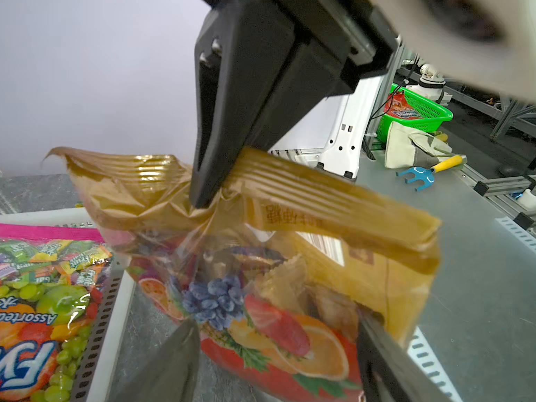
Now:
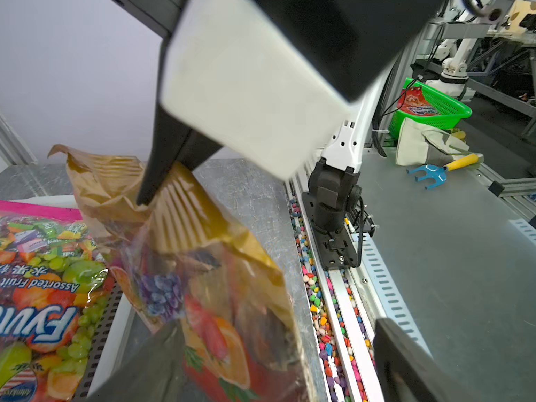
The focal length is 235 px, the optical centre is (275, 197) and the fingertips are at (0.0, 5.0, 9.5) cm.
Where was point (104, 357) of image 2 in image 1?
[93, 390]
